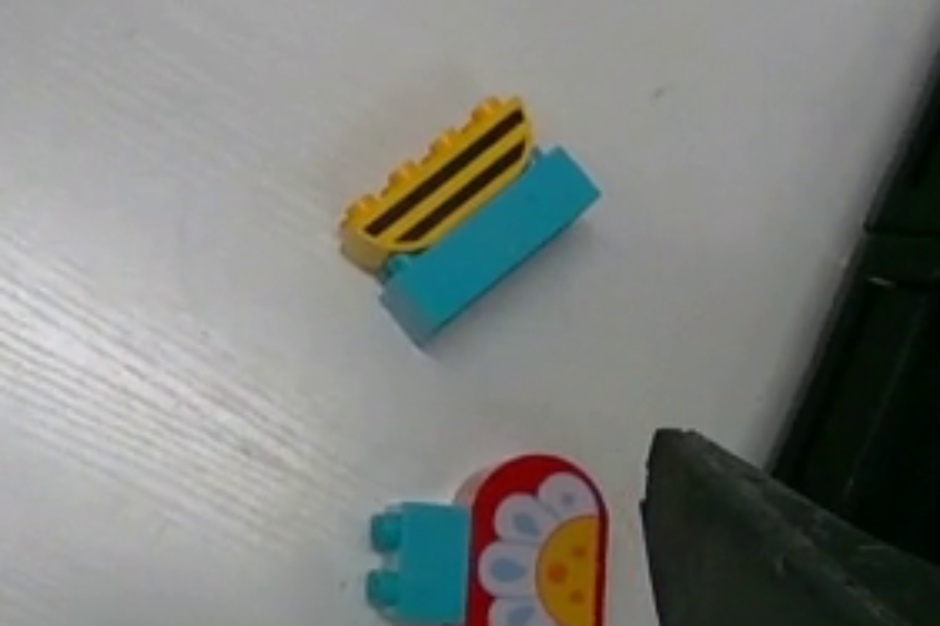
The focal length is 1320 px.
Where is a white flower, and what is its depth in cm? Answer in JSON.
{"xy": [540, 564], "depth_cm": 35.7}
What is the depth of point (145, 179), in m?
0.40
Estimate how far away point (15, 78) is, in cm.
39.9
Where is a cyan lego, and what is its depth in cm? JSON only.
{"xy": [443, 279], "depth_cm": 36.8}
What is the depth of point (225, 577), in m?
0.38
